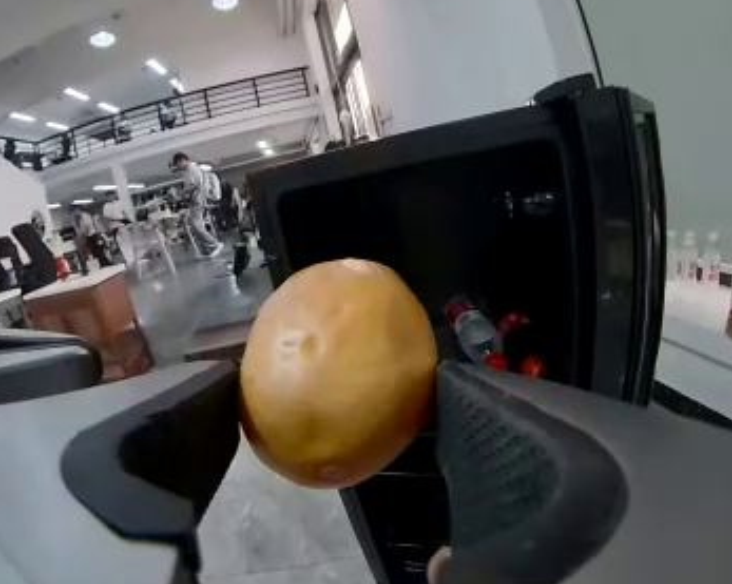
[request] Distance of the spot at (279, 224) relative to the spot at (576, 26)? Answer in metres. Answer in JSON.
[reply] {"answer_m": 1.6}
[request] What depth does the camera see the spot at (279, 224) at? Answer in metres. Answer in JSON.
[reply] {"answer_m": 0.4}
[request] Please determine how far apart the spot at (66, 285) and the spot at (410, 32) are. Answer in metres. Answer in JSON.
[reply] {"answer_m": 3.2}
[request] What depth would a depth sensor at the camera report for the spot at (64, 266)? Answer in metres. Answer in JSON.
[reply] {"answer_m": 1.9}
